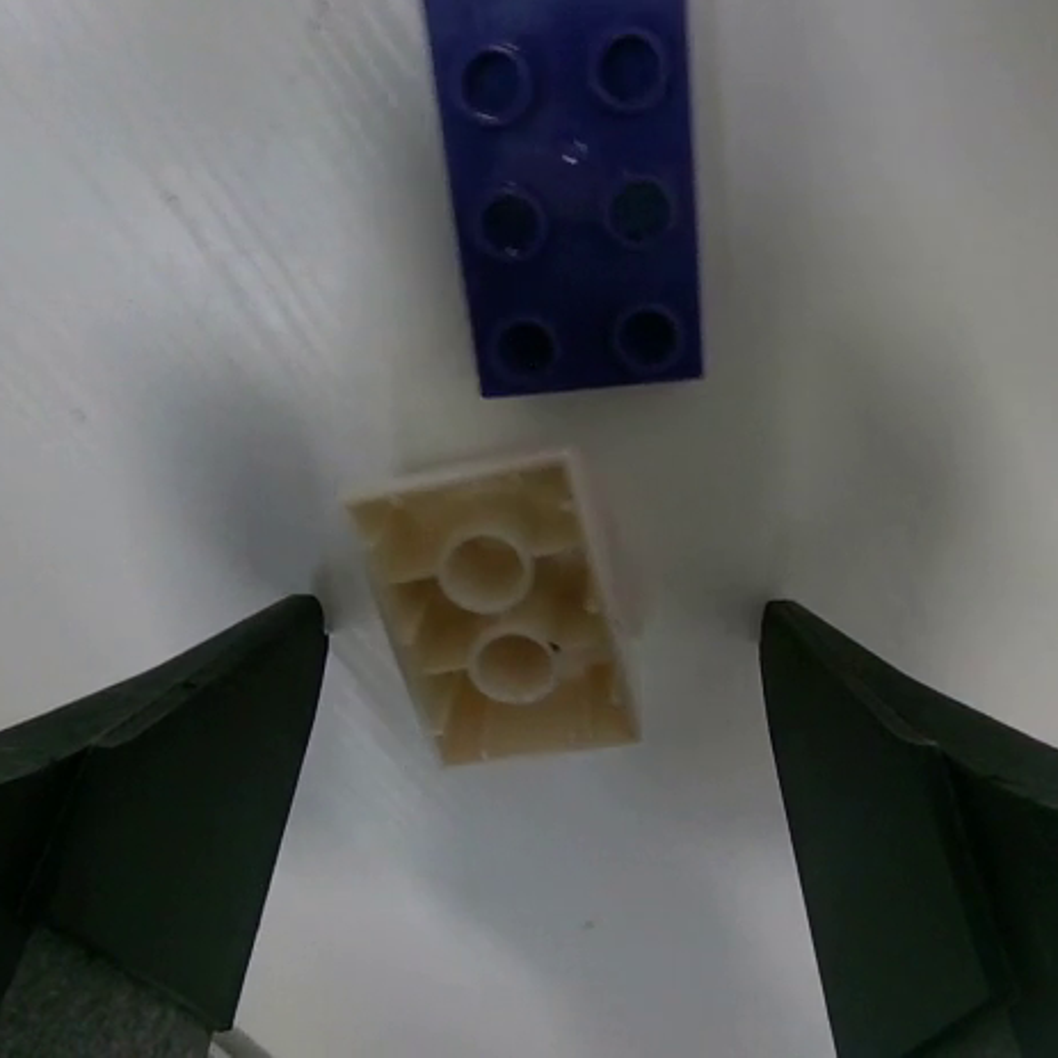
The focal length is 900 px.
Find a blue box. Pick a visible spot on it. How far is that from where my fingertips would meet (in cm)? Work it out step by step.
Where the fingertips would meet: pixel (537, 618), depth ≈ 14.9 cm
Blue box: pixel (560, 62), depth ≈ 10.5 cm
Ahead = object depth − fingertip depth = 10.5 − 14.9 = -4.4 cm
Right of the fingertips ≈ 0.4 cm
Down from the fingertips ≈ -7.1 cm
Distance = √(ahead² + right² + down²) = √((-4.4)² + 0.4² + (-7.1)²) = 8.4 cm
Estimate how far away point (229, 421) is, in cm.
13.6
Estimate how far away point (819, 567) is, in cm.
14.4
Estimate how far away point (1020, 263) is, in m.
0.123
